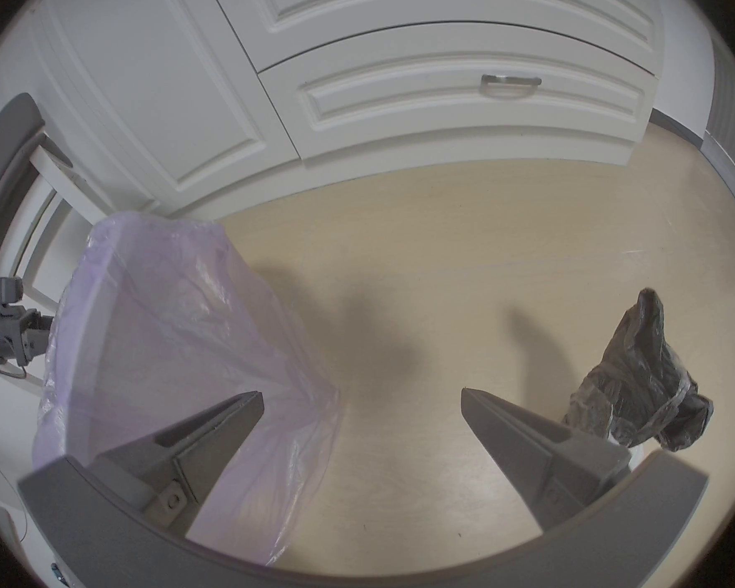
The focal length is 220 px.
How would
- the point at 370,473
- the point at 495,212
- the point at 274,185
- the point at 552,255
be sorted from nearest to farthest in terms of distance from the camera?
1. the point at 370,473
2. the point at 552,255
3. the point at 495,212
4. the point at 274,185

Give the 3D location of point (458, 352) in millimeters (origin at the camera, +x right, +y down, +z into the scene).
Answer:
(103, 67, 232)

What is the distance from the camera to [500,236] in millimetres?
285

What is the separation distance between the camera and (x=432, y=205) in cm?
34.3

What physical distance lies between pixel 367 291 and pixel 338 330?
0.220ft

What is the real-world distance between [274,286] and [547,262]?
42.0cm

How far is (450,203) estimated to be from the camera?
0.337 metres

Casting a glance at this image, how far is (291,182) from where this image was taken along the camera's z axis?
436 mm

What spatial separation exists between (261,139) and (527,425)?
1.650ft

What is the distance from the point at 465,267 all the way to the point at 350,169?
310 millimetres

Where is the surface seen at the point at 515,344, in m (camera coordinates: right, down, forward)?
(0.169, 0.058, 0.217)

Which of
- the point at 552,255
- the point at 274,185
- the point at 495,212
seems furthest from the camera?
the point at 274,185

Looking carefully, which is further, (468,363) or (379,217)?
(379,217)

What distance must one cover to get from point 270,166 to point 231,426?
0.474 m

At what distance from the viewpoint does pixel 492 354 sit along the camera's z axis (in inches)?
8.66

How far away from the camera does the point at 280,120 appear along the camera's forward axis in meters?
0.300

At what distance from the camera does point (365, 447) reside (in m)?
0.208

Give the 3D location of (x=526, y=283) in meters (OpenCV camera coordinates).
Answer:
(0.207, -0.012, 0.245)

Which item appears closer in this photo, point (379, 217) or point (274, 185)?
point (379, 217)

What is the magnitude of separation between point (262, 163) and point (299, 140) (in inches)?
3.94

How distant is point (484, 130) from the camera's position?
1.020ft

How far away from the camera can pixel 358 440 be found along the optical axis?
213mm

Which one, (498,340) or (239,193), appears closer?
(498,340)
